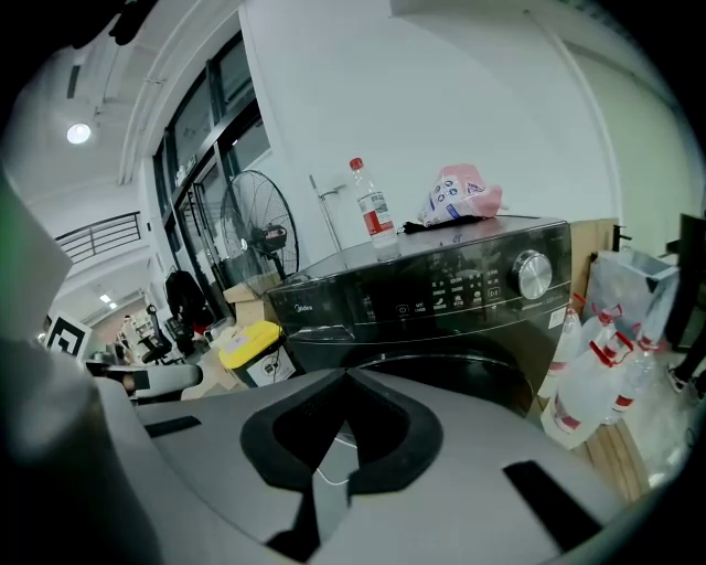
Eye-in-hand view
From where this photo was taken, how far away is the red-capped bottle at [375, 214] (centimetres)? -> 36.6 centimetres
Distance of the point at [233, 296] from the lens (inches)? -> 52.8 inches
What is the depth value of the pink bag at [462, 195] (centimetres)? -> 35.1 centimetres
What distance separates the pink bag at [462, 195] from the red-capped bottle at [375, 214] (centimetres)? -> 24.0 centimetres
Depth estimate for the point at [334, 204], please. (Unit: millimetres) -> 938 millimetres
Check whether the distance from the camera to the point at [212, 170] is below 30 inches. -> No
